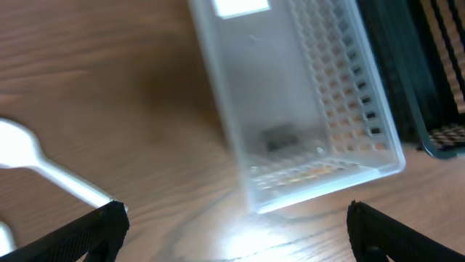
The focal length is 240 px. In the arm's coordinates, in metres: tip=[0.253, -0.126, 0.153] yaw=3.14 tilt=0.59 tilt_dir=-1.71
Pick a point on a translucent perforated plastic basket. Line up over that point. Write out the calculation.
Translucent perforated plastic basket: at (304, 108)
Spot straight below the gripper: (219, 181)
Offset right in the image ≈ 0.096 m
Offset up in the image ≈ 0.084 m
Image right, in the arm's axes = (cos(yaw), sin(yaw)) = (cos(3.14), sin(3.14)) = (-1.000, 0.002)
Image up, in the arm's axes = (-sin(yaw), cos(yaw)) = (-0.002, -1.000)
Move = offset right * image right + offset up * image up = 0.096 * (-1.000, 0.002) + 0.084 * (-0.002, -1.000) = (-0.096, -0.084) m
Target = tip + move = (0.253, -0.126) + (-0.096, -0.084) = (0.157, -0.210) m
Distance to move = sqrt((-0.096)^2 + (-0.084)^2) = 0.128 m
Lined up before the move (within 0.02 m)? 0.128 >= 0.02, so no
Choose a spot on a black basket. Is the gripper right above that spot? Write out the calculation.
Black basket: at (414, 28)
Spot straight below the gripper: (219, 181)
Offset right in the image ≈ 0.237 m
Offset up in the image ≈ 0.187 m
Image right, in the arm's axes = (cos(yaw), sin(yaw)) = (cos(3.14), sin(3.14)) = (-1.000, 0.002)
Image up, in the arm's axes = (-sin(yaw), cos(yaw)) = (-0.002, -1.000)
Move = offset right * image right + offset up * image up = 0.237 * (-1.000, 0.002) + 0.187 * (-0.002, -1.000) = (-0.237, -0.187) m
Target = tip + move = (0.253, -0.126) + (-0.237, -0.187) = (0.016, -0.313) m
Distance to move = sqrt((-0.237)^2 + (-0.187)^2) = 0.302 m
Lined up (within 0.02 m)? 0.302 >= 0.02, so no
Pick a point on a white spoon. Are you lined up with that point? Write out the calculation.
White spoon: at (22, 155)
Spot straight below the gripper: (219, 181)
Offset right in the image ≈ -0.204 m
Offset up in the image ≈ 0.026 m
Image right, in the arm's axes = (cos(yaw), sin(yaw)) = (cos(3.14), sin(3.14)) = (-1.000, 0.002)
Image up, in the arm's axes = (-sin(yaw), cos(yaw)) = (-0.002, -1.000)
Move = offset right * image right + offset up * image up = -0.204 * (-1.000, 0.002) + 0.026 * (-0.002, -1.000) = (0.204, -0.026) m
Target = tip + move = (0.253, -0.126) + (0.204, -0.026) = (0.457, -0.152) m
Distance to move = sqrt(0.204^2 + (-0.026)^2) = 0.206 m
Lined up (within 0.02 m)? 0.206 >= 0.02, so no
